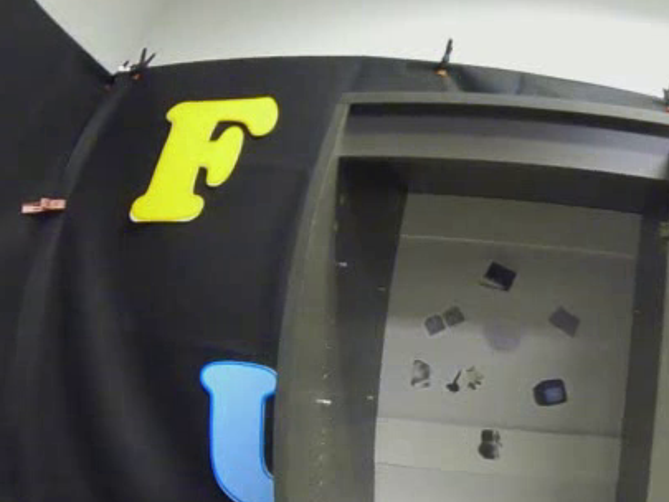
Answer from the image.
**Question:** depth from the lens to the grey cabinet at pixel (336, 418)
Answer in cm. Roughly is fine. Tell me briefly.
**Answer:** 58 centimeters, roughly.

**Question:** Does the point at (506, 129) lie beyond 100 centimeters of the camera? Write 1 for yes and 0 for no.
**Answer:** 0

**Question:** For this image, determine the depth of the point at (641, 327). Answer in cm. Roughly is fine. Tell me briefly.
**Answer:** About 59 centimeters from the camera.

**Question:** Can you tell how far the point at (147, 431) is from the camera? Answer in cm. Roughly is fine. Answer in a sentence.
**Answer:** The camera is 93 centimeters from the point at (147, 431).

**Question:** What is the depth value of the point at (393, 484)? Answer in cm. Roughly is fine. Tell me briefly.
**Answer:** 67 centimeters or so.

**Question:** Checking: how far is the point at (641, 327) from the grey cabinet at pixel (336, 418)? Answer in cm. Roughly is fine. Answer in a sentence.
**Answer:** I'd say 40 centimeters.

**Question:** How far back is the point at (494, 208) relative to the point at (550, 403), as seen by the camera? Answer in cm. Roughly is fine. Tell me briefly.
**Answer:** About 12 centimeters further away.

